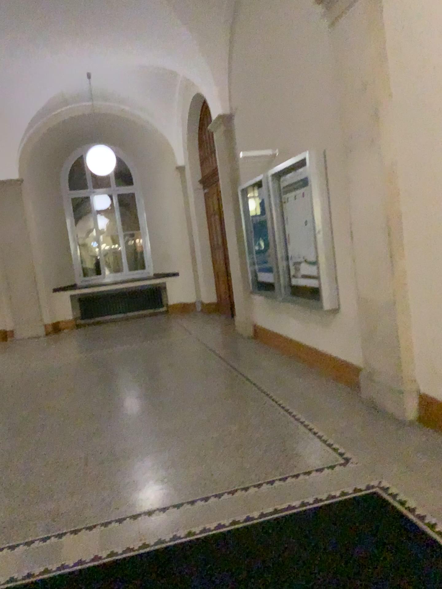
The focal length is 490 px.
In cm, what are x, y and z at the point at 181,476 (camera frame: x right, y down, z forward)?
(-25, 123, 319)

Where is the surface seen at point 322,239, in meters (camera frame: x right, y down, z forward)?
(0.98, -0.47, 4.70)

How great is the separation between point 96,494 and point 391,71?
11.2 feet

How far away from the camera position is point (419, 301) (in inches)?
135

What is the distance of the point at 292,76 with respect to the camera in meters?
4.80

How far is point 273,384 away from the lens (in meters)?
4.98

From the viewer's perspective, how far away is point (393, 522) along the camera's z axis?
2406 millimetres

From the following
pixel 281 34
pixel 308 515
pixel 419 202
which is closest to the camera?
pixel 308 515

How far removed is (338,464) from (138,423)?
6.21 ft

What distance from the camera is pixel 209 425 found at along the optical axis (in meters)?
4.06

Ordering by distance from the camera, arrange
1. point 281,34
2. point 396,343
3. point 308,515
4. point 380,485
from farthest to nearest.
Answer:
point 281,34
point 396,343
point 380,485
point 308,515

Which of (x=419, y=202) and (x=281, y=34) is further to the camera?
(x=281, y=34)

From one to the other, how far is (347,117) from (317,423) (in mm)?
2369

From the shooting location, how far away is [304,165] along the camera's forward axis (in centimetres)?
471

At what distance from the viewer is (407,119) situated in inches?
128

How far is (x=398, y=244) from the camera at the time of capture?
350 centimetres

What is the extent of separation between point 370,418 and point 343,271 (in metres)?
1.35

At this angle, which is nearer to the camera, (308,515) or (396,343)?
(308,515)

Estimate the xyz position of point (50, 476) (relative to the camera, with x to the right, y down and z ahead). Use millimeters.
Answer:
(-1185, 1318, 3430)

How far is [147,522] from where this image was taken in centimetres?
269

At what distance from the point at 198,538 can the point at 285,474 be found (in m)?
0.78

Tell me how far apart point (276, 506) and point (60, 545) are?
45.9 inches
